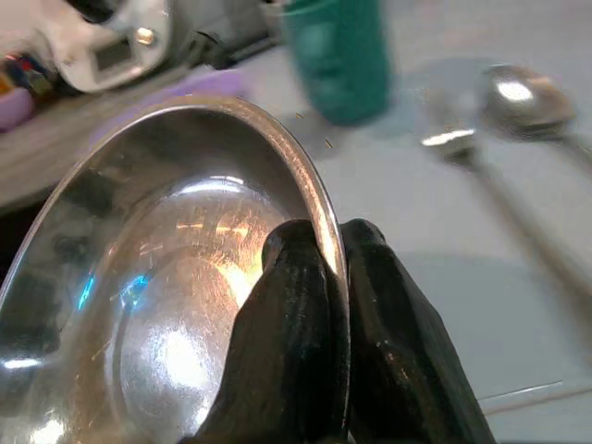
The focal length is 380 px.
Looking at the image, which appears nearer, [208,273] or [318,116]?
[208,273]

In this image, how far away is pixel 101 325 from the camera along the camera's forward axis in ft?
0.545

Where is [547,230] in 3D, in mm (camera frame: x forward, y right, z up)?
(162, 109, -6)

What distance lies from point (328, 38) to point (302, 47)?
0.020 metres

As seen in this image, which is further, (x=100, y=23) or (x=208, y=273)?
(x=100, y=23)

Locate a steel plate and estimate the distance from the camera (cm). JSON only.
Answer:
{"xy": [175, 305], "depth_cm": 14.8}

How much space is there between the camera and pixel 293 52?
0.254m

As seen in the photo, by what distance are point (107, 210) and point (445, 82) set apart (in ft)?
0.859

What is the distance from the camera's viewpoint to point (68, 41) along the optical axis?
768 mm

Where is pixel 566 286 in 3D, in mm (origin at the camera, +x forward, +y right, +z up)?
(141, 102, -27)

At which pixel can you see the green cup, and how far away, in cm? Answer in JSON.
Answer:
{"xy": [337, 55], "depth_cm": 23.4}

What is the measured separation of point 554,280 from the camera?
144mm

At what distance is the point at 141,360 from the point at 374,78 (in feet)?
0.707

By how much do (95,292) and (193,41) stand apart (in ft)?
2.604

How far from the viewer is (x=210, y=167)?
5.93 inches

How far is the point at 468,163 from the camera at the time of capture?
8.30 inches

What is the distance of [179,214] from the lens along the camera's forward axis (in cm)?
16.1

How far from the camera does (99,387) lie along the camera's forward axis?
0.156 m

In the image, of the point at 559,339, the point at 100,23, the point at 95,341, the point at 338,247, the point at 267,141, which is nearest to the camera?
the point at 338,247
